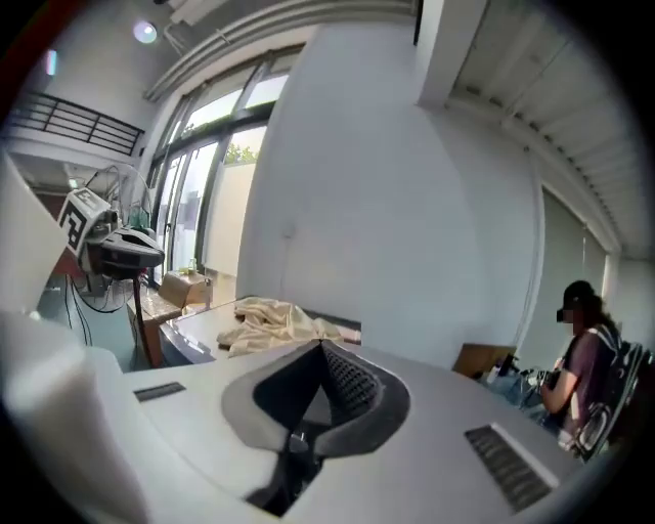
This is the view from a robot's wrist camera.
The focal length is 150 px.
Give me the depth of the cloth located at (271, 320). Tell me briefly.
485 mm or so.
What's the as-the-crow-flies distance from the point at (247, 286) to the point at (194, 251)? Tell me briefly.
1076 mm or so.
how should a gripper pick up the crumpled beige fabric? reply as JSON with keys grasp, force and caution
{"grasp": "pinch a raised fold", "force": "light", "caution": "lift slowly so it doesn't drag or snag"}
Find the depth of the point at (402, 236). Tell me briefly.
Looks like 824 mm.
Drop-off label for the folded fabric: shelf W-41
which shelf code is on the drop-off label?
W-41
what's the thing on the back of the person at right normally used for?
carrying belongings
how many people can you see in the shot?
There is one person in view.
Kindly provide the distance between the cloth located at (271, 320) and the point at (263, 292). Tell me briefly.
I'd say 605 mm.
